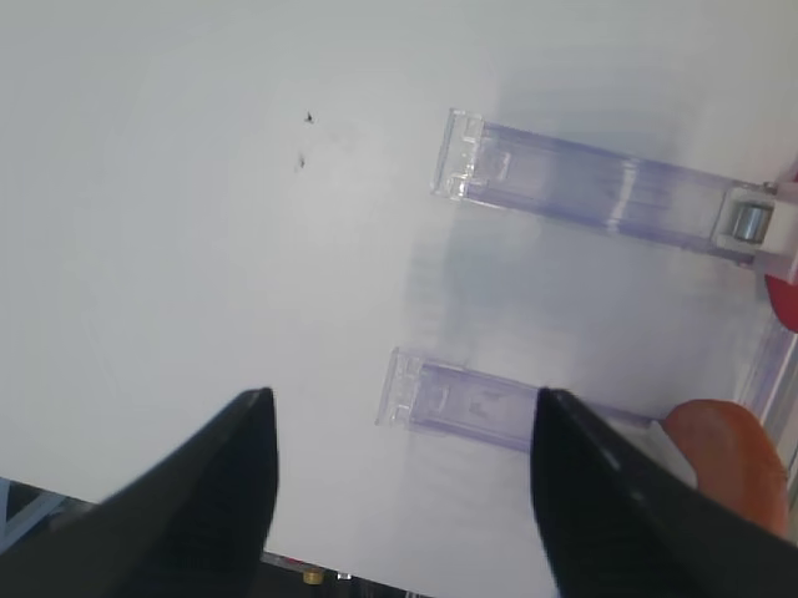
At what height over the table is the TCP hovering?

6.7 in.

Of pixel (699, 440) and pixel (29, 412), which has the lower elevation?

Pixel (29, 412).

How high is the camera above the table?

11.1 in.

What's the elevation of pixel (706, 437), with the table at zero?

2.0 in.

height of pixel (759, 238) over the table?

1.4 in.

